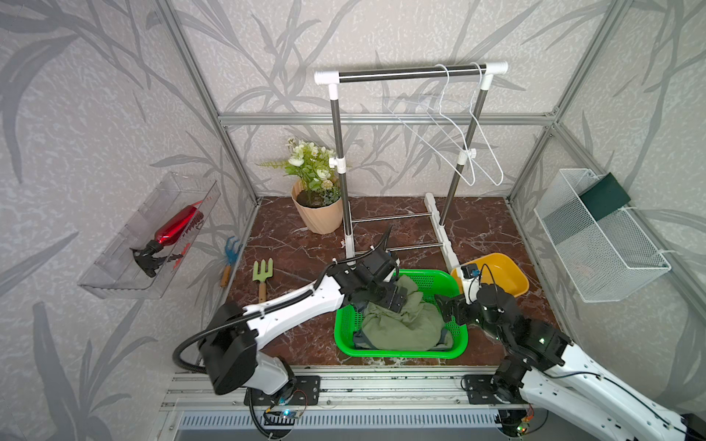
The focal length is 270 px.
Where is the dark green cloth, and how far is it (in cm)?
(597, 199), 74.8 cm
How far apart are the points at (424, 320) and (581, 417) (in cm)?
37.4
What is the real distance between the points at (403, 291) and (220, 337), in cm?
43.1
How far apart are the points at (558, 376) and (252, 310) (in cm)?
56.0
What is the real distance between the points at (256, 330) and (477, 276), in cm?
46.9
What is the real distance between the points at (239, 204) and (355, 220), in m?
0.506
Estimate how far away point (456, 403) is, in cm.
73.3
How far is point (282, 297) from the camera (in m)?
0.487
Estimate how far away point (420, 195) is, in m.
1.251
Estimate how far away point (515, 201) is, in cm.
125.0
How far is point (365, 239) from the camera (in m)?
1.091
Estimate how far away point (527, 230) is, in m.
1.168
